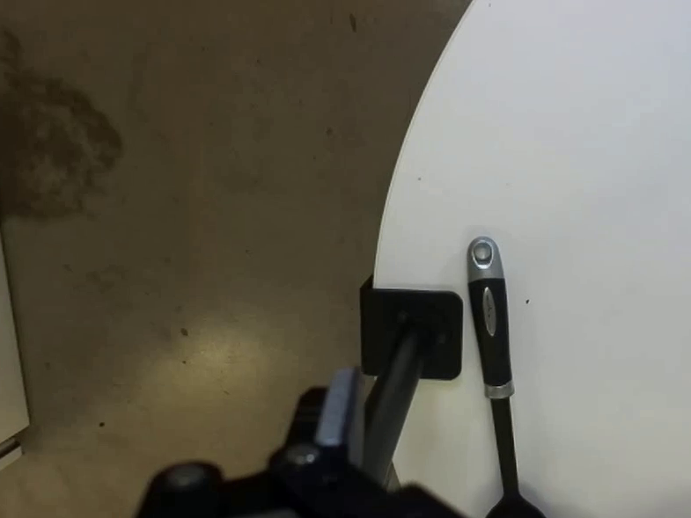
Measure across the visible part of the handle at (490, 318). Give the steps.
Real span ≈ 13.2 cm
Edges: (481, 236), (499, 398)
Span in pixels = √((499 - 481)² + (398 - 236)²) = 163 px
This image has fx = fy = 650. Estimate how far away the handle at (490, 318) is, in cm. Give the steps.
Distance from the camera = focal length · real span / span in pixels = 650 · 13.2 / 163 = 52.6 cm
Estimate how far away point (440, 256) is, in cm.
52.4
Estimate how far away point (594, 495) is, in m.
0.56
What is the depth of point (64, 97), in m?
1.30
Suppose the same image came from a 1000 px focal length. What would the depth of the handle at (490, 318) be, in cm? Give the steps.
Distance from the camera = focal length · real span / span in pixels = 1000 · 13.2 / 163 = 81.0 cm
